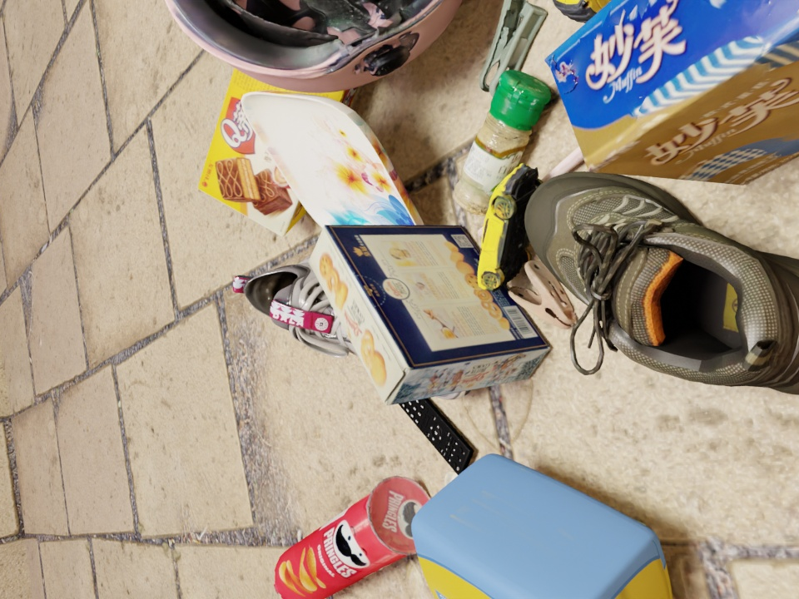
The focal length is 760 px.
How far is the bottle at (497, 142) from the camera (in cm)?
59.5
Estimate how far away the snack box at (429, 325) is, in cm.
59.3
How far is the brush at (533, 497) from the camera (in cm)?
61.7
